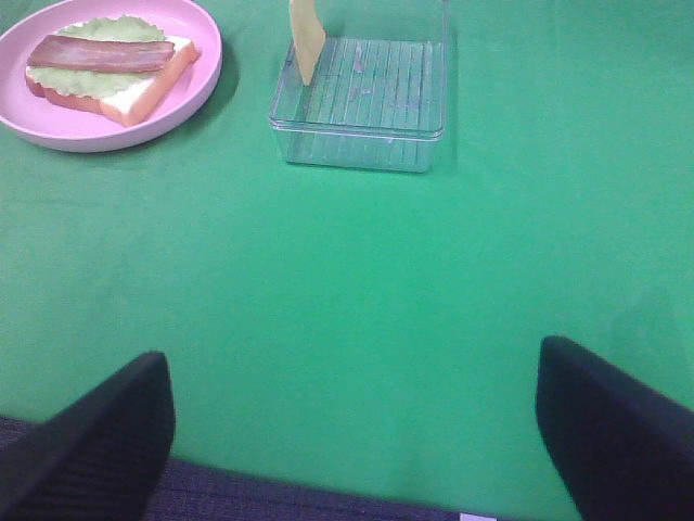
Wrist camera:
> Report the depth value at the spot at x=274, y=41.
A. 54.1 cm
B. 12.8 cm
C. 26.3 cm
A
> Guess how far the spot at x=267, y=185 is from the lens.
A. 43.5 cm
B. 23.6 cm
A
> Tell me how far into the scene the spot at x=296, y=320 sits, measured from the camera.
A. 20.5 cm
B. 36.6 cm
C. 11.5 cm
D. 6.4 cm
B
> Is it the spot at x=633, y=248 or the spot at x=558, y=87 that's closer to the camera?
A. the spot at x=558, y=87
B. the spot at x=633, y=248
B
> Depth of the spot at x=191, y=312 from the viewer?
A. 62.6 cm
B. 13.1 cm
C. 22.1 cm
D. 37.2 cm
D
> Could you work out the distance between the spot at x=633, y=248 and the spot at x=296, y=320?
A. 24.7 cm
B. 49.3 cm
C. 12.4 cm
A
